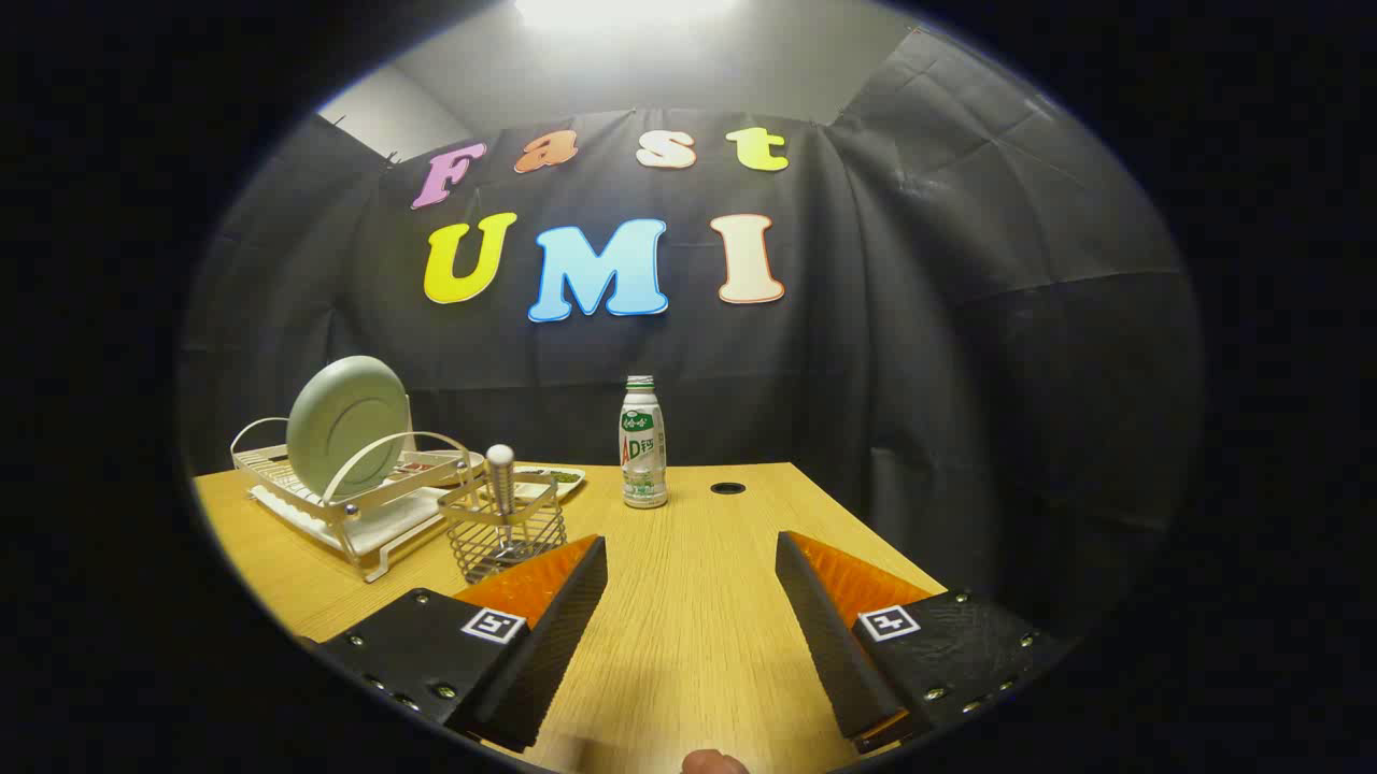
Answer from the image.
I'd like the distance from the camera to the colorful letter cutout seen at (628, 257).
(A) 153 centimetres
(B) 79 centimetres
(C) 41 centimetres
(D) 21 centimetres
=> (B)
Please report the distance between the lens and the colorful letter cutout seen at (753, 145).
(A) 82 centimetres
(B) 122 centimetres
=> (A)
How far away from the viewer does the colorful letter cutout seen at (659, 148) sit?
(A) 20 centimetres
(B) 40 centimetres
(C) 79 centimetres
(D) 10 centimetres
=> (C)
